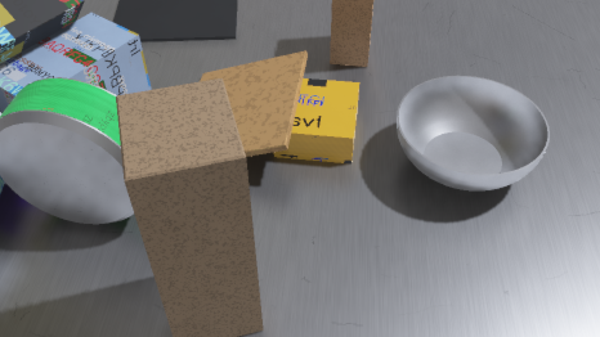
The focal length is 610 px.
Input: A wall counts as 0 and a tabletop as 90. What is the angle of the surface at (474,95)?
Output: 23 deg.
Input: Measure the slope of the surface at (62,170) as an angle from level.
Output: 90 deg.
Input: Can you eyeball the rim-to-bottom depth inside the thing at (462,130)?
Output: 31 mm.
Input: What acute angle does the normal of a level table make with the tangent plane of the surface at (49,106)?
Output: 88 deg.
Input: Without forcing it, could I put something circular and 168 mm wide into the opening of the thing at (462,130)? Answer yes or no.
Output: No.
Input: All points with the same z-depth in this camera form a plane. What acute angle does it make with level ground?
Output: 44 deg.
